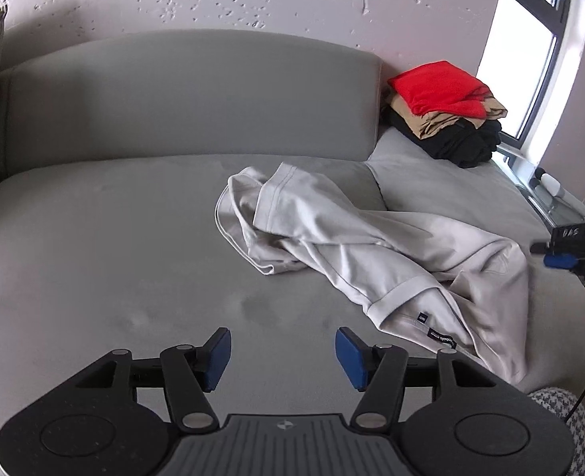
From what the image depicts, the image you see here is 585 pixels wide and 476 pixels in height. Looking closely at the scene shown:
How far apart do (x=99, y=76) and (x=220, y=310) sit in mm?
544

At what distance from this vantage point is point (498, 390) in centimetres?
5.9

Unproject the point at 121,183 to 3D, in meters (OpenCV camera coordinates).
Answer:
(-0.274, -0.093, 0.414)

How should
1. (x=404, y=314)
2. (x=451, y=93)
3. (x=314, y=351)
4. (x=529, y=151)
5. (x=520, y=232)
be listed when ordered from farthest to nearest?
(x=529, y=151) → (x=451, y=93) → (x=520, y=232) → (x=404, y=314) → (x=314, y=351)

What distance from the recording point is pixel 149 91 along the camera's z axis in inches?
18.71

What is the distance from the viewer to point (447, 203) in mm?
433

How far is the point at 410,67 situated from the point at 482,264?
579mm

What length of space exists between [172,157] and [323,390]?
0.459m

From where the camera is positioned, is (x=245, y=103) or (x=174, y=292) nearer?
(x=174, y=292)

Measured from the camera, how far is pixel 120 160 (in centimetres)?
47.4

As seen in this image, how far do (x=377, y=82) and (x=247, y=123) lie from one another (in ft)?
0.966

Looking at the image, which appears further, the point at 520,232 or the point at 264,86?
the point at 264,86

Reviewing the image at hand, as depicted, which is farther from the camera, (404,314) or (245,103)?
(245,103)

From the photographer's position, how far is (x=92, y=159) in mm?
487

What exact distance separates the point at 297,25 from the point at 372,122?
0.295 meters

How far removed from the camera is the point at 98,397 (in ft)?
0.185

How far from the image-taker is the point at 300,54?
51.2 centimetres

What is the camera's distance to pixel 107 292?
0.254 m

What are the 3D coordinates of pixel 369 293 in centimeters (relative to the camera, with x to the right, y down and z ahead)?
(7.7, 5.5, 28.8)

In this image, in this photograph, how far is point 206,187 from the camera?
428mm

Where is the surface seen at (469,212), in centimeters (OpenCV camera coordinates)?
(28.1, -4.6, 41.0)

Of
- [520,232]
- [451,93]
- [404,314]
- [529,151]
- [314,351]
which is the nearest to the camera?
[314,351]

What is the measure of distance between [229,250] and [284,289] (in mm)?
83
